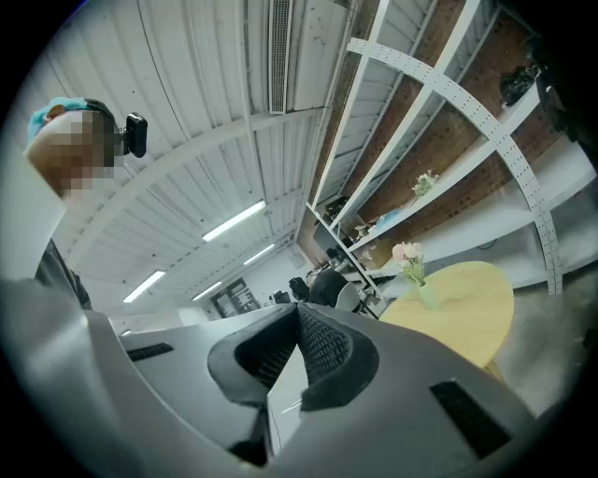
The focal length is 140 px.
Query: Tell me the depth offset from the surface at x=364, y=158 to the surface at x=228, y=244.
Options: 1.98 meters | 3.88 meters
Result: 1.98 meters
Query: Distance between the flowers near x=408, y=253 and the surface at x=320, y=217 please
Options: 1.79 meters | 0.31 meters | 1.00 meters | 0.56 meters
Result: 1.79 meters
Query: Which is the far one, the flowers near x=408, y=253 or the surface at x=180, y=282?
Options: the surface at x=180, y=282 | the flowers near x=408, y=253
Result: the surface at x=180, y=282
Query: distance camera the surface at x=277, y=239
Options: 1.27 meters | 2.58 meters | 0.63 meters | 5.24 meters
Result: 5.24 meters
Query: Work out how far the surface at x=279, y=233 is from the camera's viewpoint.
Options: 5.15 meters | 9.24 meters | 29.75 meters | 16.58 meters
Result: 5.15 meters
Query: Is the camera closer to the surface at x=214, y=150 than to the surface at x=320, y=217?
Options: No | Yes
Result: Yes
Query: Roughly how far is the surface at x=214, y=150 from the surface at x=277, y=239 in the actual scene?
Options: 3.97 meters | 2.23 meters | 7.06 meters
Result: 3.97 meters
